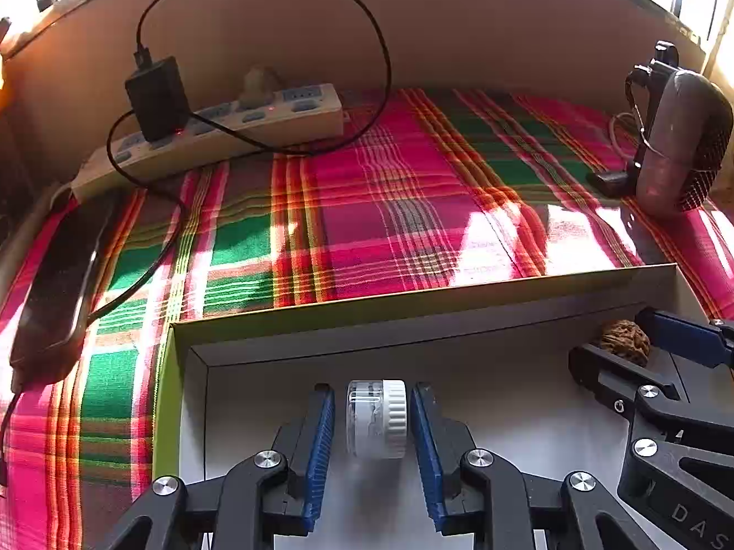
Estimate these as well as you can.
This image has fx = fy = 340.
Query: Please work out how wide the jar is. Give it in cm.
Result: 1.8 cm
Query: depth of the box
Give it in cm.
Result: 11.8 cm
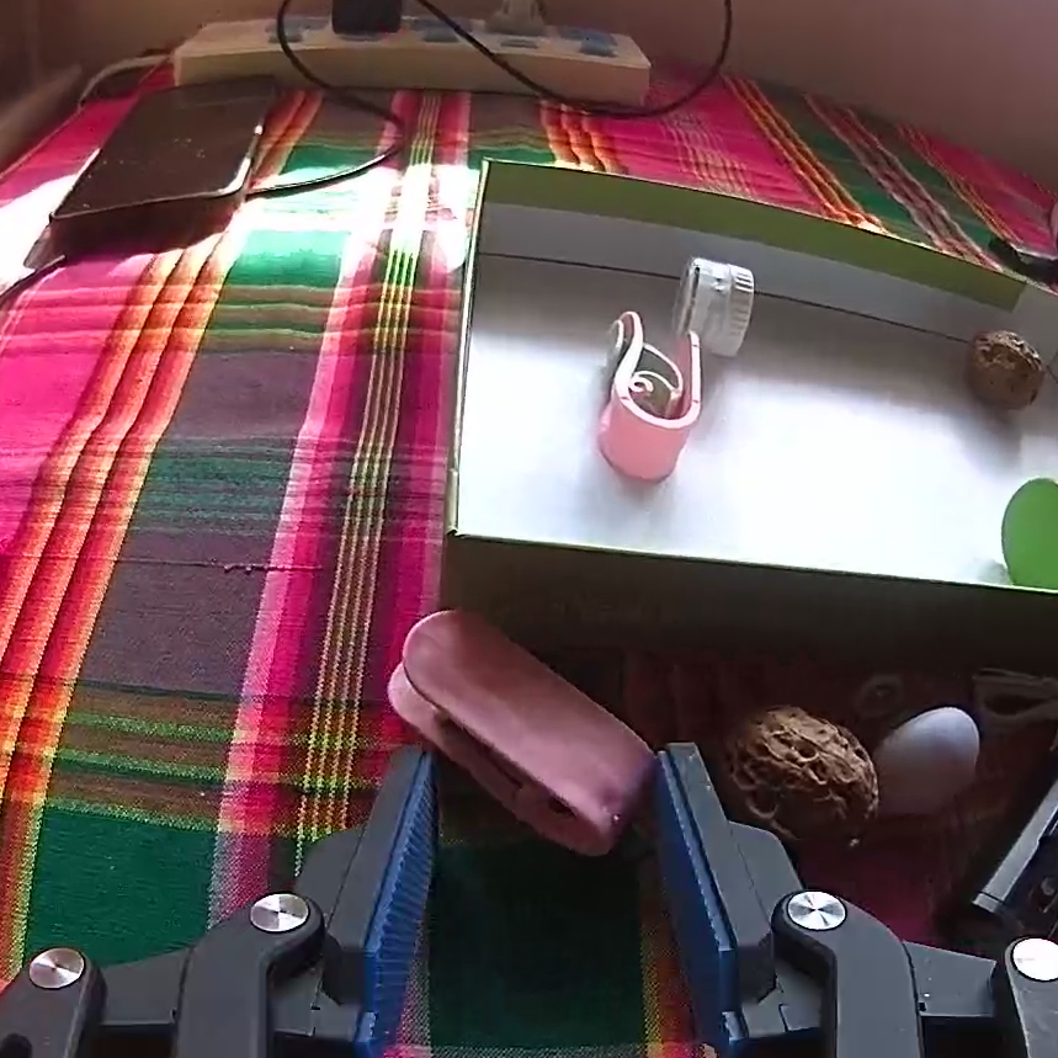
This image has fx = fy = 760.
Query: Please work out how wide the dusty-pink case is. Give it in cm.
Result: 2.3 cm
Query: depth of the dusty-pink case
Give it in cm.
Result: 11.8 cm
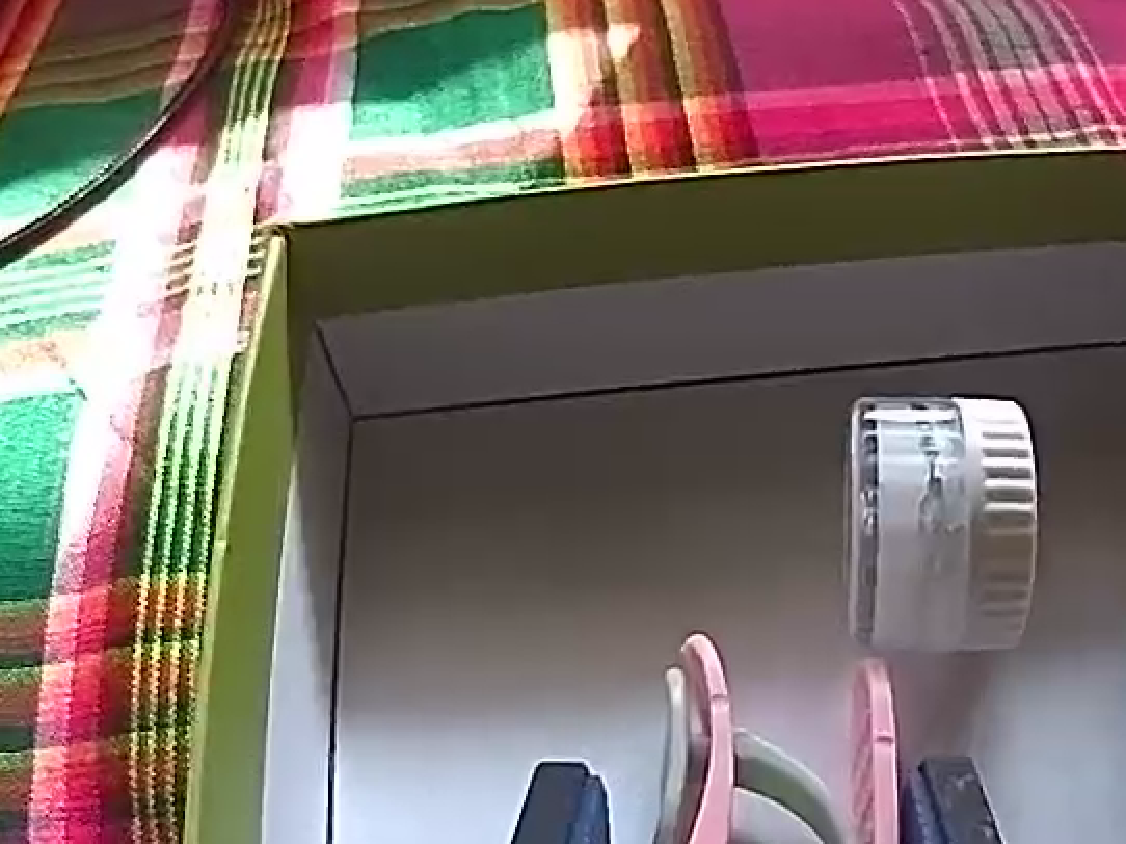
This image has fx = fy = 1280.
Query: Please work out how wide the small white jar is. Give it in cm.
Result: 1.9 cm
Query: depth of the shallow white tray
Give it in cm.
Result: 12.7 cm
